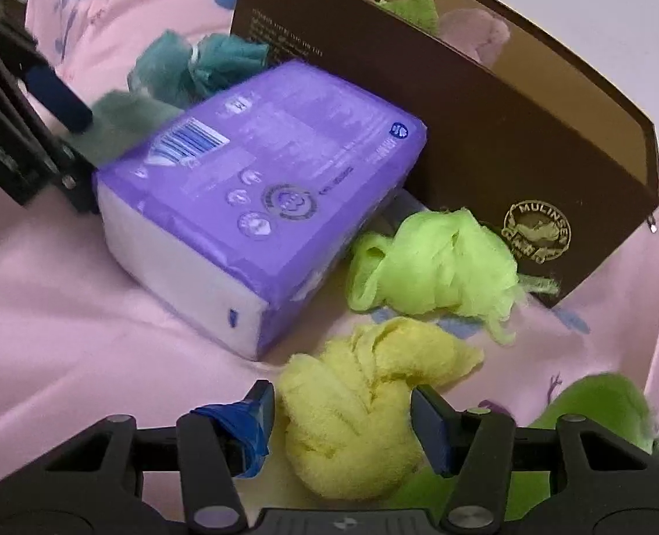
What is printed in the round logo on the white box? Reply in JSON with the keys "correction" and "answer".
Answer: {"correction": "The box is dark brown, not white.", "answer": "The logo includes the word MULINSEN."}
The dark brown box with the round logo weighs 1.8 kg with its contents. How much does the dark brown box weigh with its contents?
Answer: The dark brown box weighs 1.8 kg with its contents.
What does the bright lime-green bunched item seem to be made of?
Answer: Thin mesh or netting
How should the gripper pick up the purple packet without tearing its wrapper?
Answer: Grip its sides gently.
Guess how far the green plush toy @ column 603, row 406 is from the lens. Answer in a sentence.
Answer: I'd say 13.8 cm.
